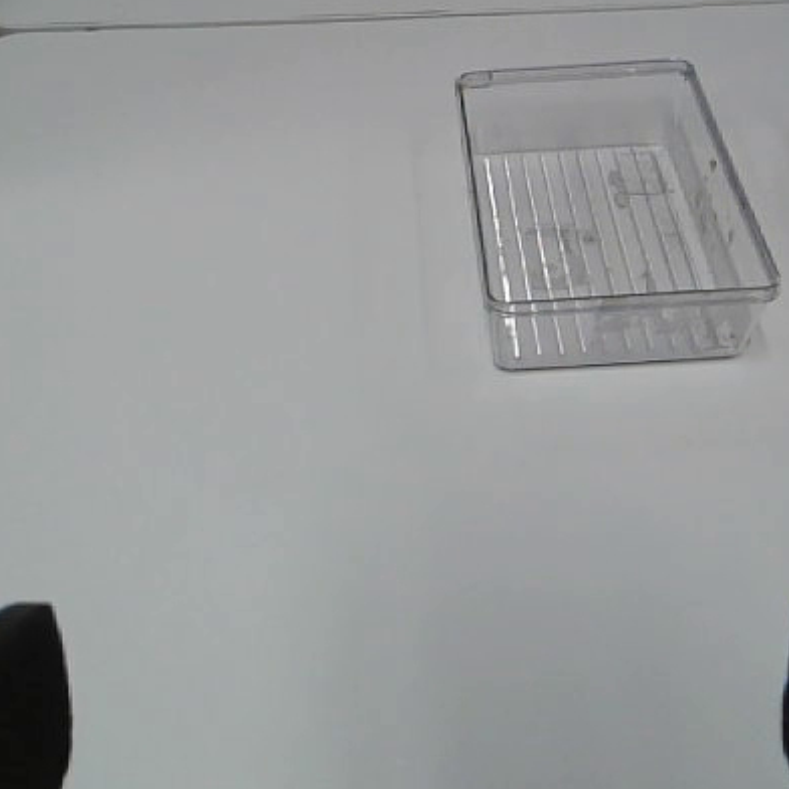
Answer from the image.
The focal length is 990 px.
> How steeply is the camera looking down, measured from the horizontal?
Around 49°.
